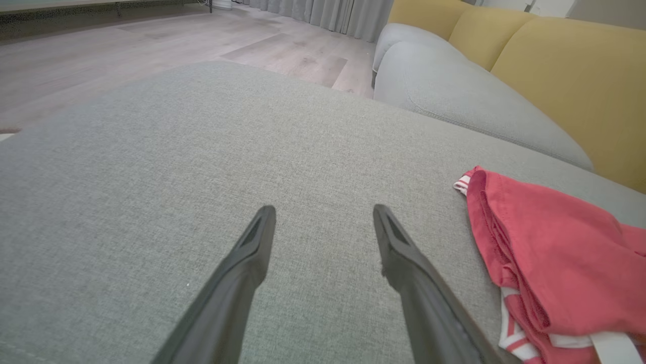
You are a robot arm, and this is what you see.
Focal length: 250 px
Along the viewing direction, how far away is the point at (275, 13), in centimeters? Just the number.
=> 328.9
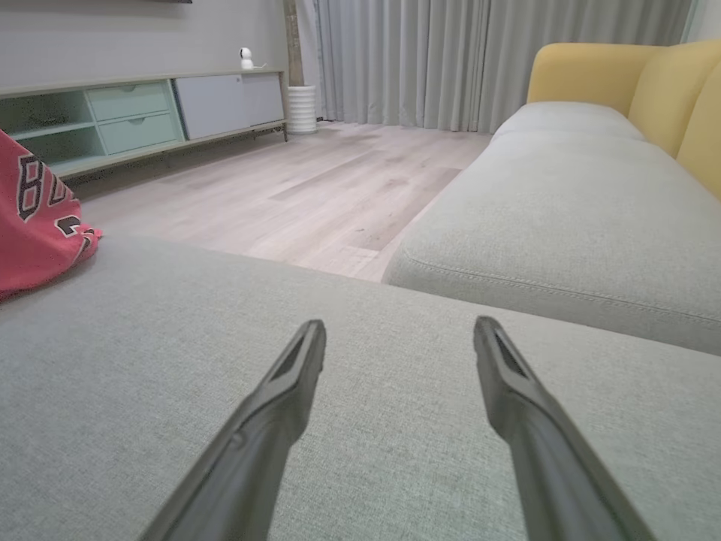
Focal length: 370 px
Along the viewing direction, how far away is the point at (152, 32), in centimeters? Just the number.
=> 232.8
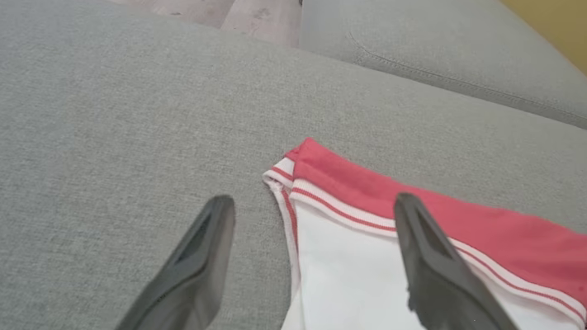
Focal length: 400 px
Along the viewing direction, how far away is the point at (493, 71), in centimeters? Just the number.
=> 63.6
